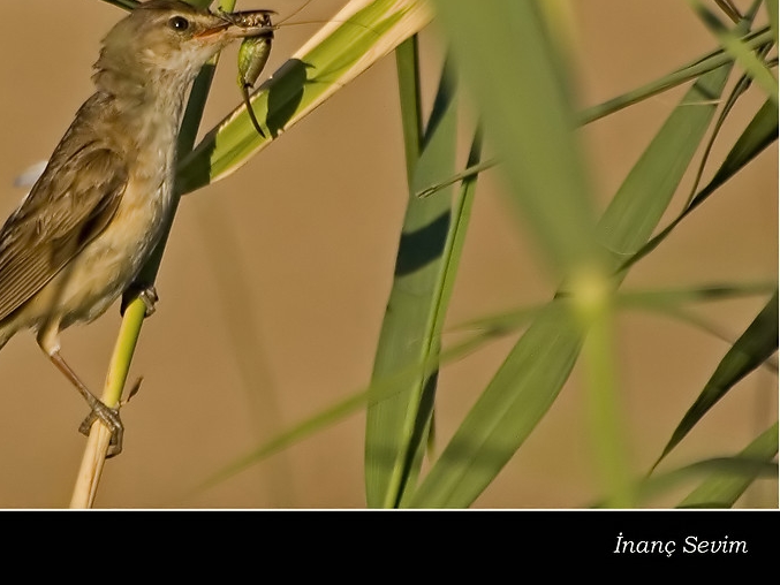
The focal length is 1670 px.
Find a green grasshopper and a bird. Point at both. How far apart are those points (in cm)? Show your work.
Green grasshopper: at (252, 54), depth ≈ 49.5 cm
Bird: at (86, 206), depth ≈ 55.1 cm
Gap across the image ≈ 7.1 cm
Depth gap = 55.1 - 49.5 = 5.6 cm
Straight-line distance = √(gap across the image² + depth gap²) = √(7.1² + 5.6²) = 9.0 cm
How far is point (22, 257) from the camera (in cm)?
56.1
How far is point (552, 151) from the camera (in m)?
0.275
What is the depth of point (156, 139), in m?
0.551
